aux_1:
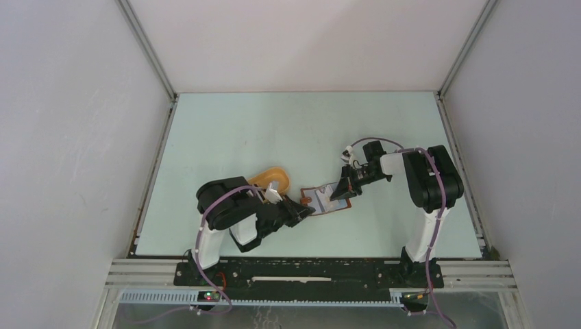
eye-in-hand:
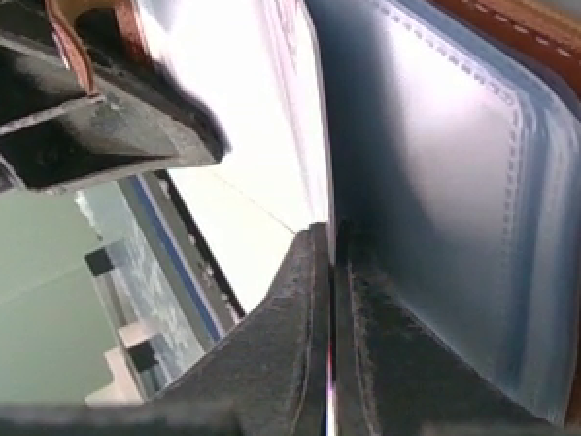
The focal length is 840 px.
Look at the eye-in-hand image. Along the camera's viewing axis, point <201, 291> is 418 millimeters out.
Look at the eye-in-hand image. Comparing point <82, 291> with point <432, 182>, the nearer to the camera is point <432, 182>.
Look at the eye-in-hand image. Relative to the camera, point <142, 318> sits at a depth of 884 millimeters.
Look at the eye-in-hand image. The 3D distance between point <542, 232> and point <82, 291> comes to 1851 millimeters.
